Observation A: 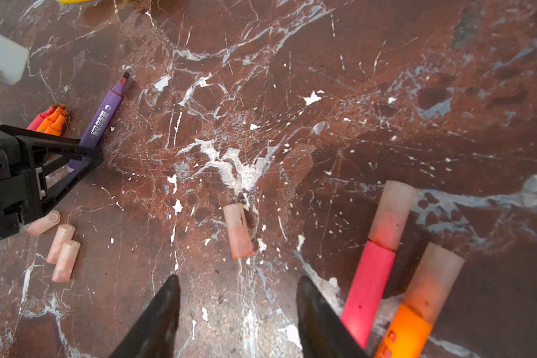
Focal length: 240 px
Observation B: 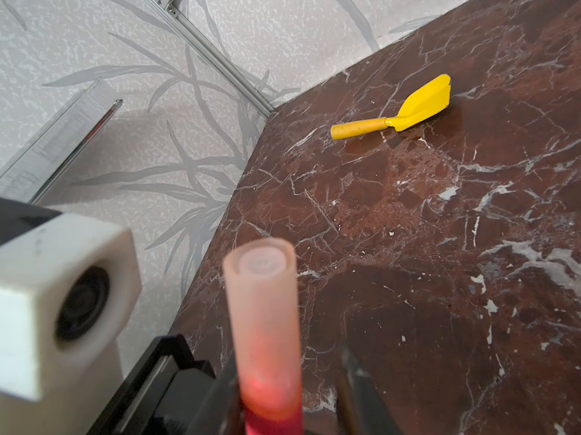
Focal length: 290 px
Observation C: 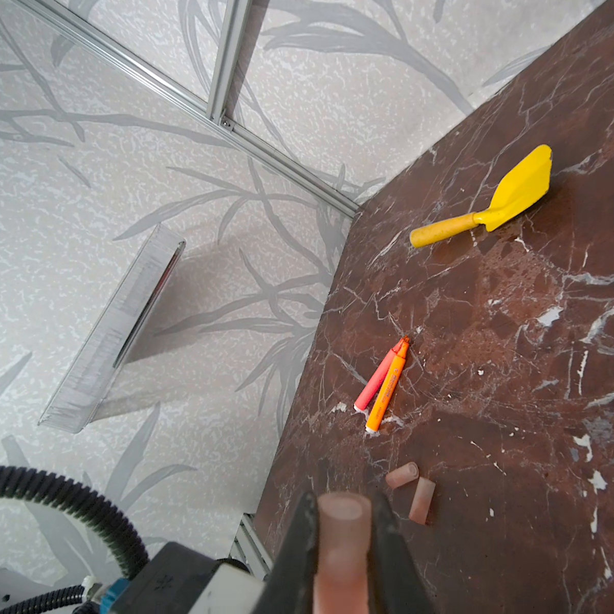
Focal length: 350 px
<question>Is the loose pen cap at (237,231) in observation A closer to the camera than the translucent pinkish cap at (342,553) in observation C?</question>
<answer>No</answer>
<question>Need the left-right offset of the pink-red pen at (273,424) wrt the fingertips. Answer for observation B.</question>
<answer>Left 0.3 cm</answer>
